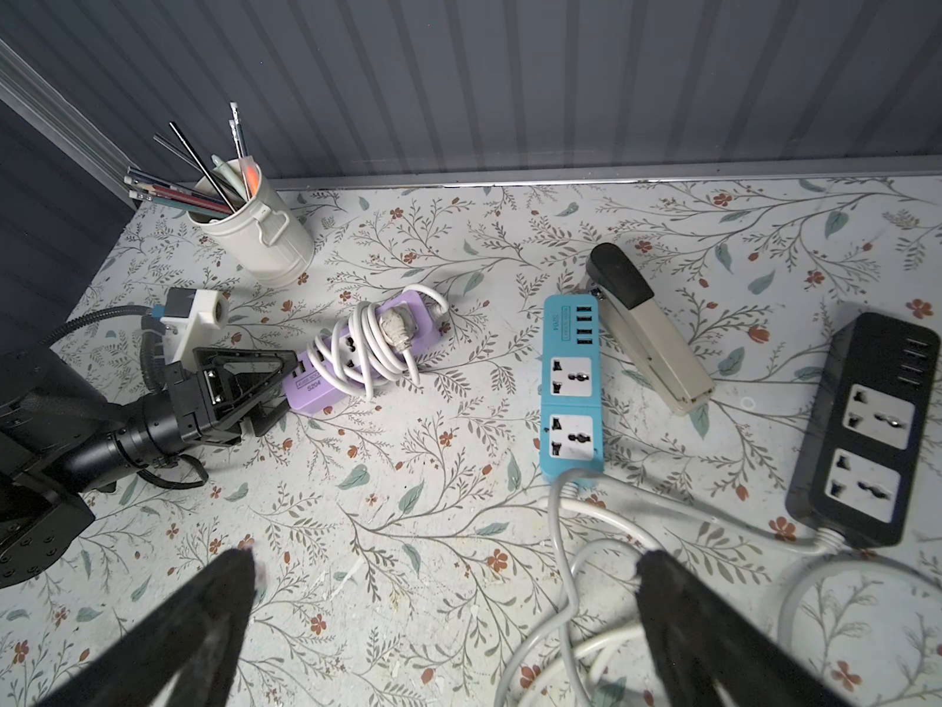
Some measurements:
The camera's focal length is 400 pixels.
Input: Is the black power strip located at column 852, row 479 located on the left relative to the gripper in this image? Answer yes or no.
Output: no
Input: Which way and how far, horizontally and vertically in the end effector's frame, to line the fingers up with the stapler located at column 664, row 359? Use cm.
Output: right by 17.1 centimetres, down by 6.3 centimetres
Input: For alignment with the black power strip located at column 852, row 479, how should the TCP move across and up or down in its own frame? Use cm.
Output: right by 26.9 centimetres, down by 10.5 centimetres
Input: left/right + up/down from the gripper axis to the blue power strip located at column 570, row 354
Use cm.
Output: right by 10.4 centimetres, down by 7.4 centimetres
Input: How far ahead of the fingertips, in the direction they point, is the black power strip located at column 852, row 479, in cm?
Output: 14.0 centimetres
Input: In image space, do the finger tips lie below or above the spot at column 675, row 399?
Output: below
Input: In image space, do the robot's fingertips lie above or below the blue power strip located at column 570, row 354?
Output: below
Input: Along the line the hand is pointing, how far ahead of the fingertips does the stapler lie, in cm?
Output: 22.0 centimetres
